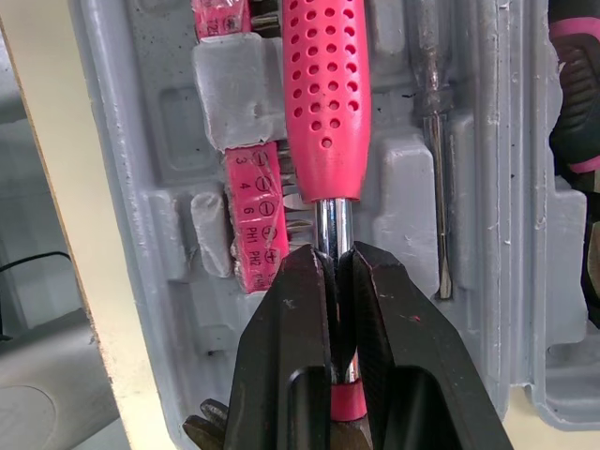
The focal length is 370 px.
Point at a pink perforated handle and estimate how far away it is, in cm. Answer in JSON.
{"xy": [325, 53], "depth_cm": 9.1}
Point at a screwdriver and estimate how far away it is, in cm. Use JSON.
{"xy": [429, 41], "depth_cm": 10.8}
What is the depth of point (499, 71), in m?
0.101
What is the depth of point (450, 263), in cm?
12.1
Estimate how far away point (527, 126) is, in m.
0.107
